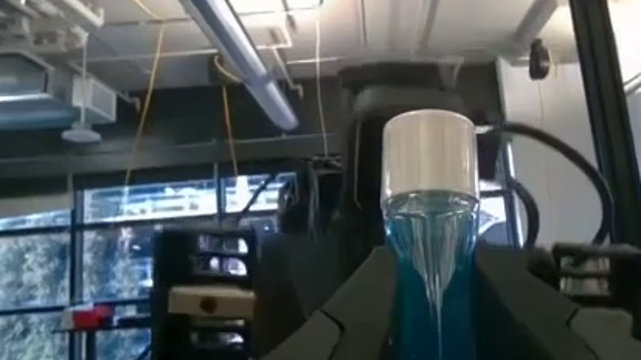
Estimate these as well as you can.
Could you tell me the side and height adjustment to line the gripper up with the white cap at (430, 173), in mm?
left 2 mm, up 21 mm
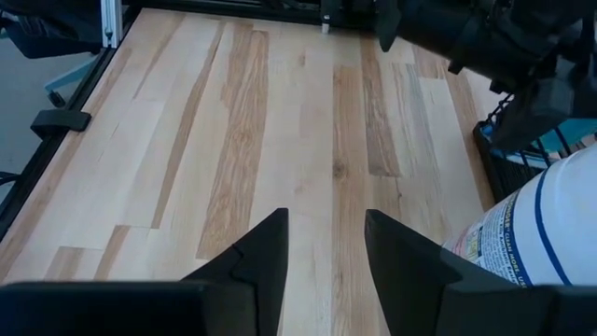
Could you tell me the side and height adjustment to line the gripper up with the tub at (535, 237), in mm?
right 100 mm, down 23 mm
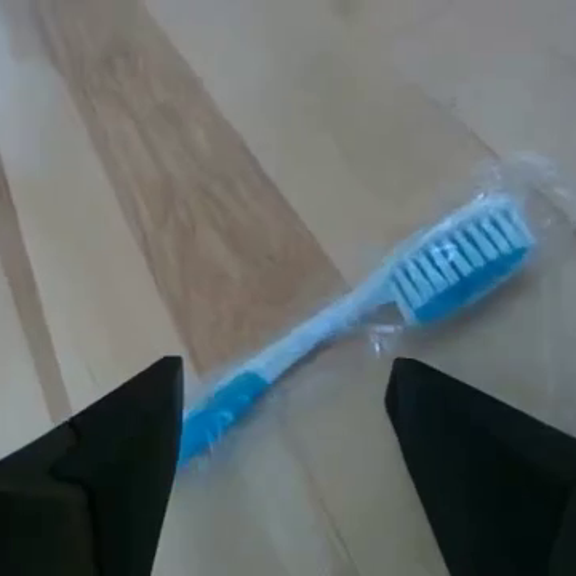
Could you tell me the side and height adjustment to line the gripper up with the blue plastic-wrapped toothbrush at (359, 301), in mm?
right 17 mm, up 12 mm
